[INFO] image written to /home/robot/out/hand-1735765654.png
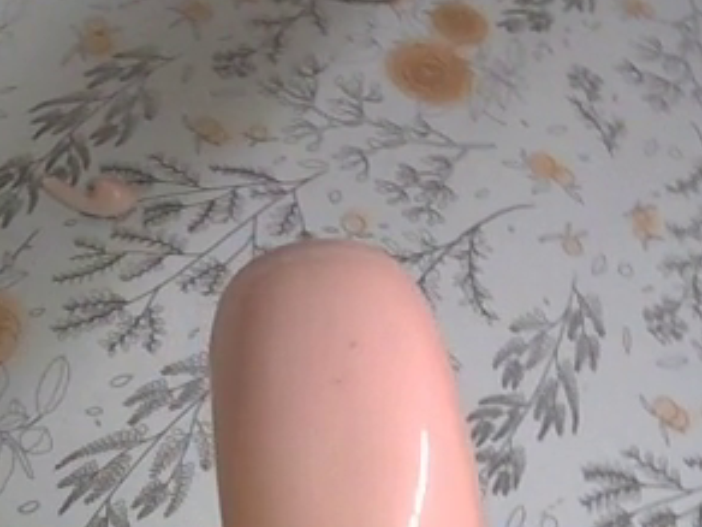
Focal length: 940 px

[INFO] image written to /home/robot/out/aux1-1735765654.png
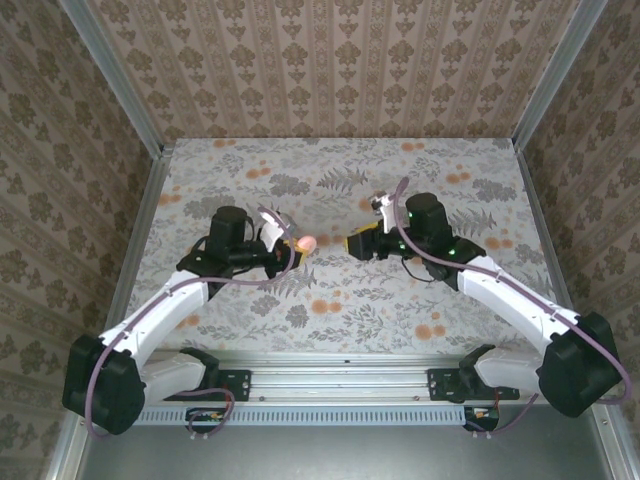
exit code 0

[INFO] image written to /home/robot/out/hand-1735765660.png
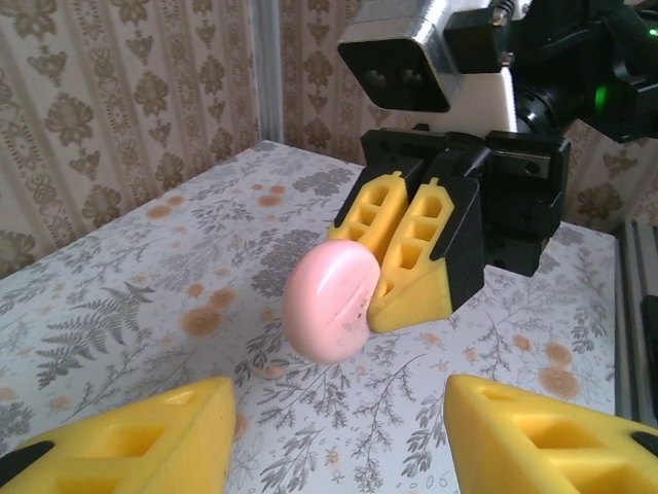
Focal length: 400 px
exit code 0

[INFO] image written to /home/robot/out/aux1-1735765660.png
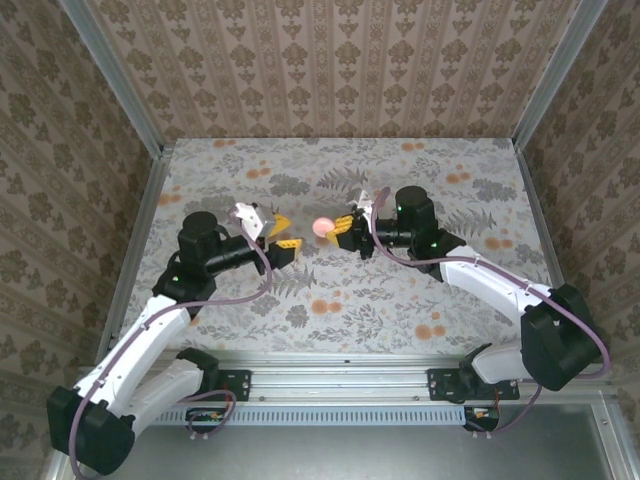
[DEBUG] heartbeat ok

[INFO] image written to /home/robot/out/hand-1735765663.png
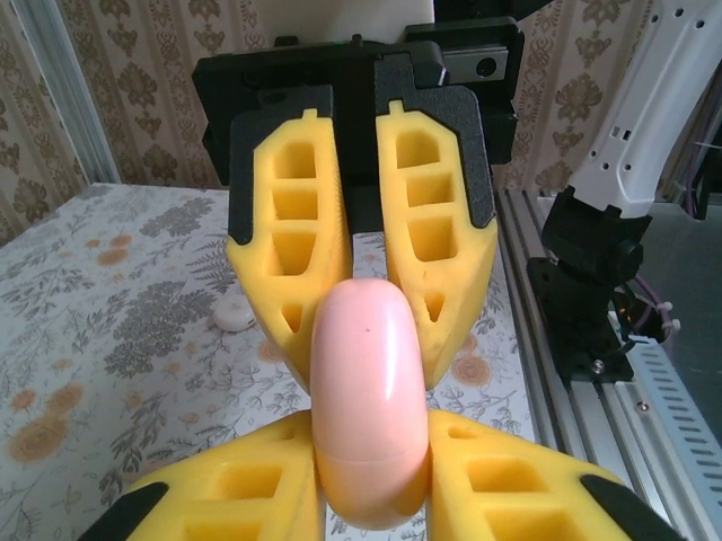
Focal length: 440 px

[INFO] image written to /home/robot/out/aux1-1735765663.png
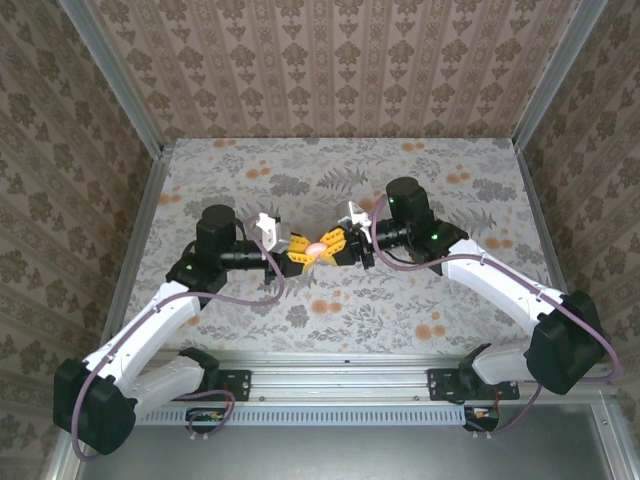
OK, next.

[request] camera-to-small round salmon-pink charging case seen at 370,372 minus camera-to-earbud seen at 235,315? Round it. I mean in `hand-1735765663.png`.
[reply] Estimated -0.42 meters.
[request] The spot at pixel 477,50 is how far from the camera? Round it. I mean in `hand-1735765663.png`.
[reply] Roughly 0.13 meters.
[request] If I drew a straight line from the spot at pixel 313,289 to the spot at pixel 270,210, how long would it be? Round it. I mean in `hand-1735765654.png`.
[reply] Estimated: 0.28 meters.
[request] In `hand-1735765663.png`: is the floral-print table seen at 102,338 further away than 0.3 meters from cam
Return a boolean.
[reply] True
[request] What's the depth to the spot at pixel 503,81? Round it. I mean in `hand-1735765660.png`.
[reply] Its depth is about 0.17 meters.
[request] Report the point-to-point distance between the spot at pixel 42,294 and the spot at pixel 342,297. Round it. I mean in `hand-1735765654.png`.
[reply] approx 0.26 meters
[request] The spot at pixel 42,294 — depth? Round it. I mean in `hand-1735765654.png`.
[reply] It's about 0.31 meters away.
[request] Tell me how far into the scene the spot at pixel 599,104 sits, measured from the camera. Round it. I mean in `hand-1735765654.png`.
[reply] It's 0.43 meters away.
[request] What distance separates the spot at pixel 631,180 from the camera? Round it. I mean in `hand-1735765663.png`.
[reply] I'd say 0.37 meters.
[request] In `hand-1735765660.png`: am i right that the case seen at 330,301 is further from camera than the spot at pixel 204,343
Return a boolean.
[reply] False
